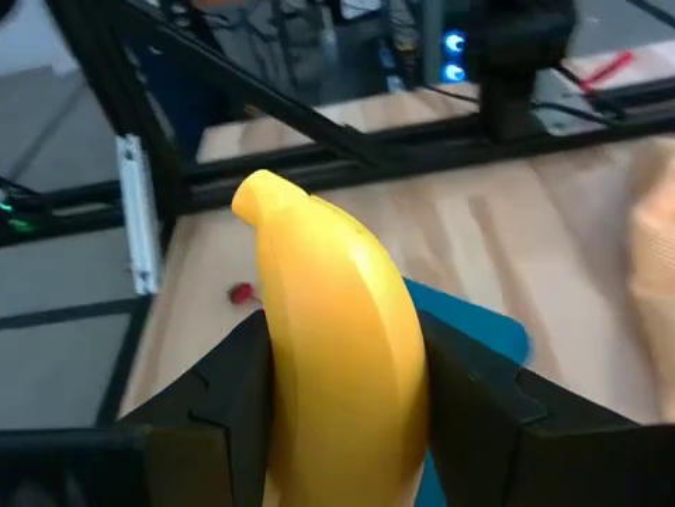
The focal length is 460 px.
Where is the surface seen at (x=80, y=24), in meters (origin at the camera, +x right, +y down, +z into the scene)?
(-0.207, -0.184, 0.353)

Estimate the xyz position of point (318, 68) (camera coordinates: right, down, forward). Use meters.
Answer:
(-0.097, -0.914, 2.254)

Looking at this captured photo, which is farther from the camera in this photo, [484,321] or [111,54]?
[111,54]

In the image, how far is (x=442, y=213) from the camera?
435 millimetres

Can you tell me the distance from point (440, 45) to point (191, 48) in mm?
1355

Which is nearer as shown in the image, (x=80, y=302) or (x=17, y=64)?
(x=80, y=302)

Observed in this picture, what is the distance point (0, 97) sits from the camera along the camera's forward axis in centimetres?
330.7

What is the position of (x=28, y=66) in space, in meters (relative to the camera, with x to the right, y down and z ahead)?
(-2.300, -1.389, 3.230)

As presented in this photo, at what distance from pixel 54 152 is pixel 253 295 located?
8.823 ft

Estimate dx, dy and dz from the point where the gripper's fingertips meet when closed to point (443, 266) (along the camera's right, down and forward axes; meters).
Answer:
(0.084, -0.007, 0.279)

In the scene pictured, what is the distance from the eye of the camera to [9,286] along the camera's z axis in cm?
174.3

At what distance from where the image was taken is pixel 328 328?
8.4 cm

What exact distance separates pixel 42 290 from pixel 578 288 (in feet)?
6.183

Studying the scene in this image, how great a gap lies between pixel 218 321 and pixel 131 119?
0.206 meters

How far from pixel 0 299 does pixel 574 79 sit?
201.2cm

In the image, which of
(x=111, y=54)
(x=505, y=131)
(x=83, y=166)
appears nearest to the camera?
(x=111, y=54)

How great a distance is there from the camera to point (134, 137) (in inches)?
16.70

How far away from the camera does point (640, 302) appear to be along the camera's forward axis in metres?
0.323

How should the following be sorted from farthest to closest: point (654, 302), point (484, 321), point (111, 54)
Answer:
point (111, 54) > point (654, 302) > point (484, 321)

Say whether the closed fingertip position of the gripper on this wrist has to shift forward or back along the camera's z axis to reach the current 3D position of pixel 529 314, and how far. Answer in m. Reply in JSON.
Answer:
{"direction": "forward", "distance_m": 0.234}

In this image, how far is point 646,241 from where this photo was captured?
34.1 cm

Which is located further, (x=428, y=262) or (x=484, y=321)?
(x=428, y=262)

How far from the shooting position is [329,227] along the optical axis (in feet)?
0.292

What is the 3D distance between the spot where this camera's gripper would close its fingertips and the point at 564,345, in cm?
26.4

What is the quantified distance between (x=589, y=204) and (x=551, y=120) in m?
0.101

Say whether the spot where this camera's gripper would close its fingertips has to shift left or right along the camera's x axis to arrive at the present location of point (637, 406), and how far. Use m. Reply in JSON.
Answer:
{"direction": "right", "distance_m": 0.178}

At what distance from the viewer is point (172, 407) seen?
0.198ft
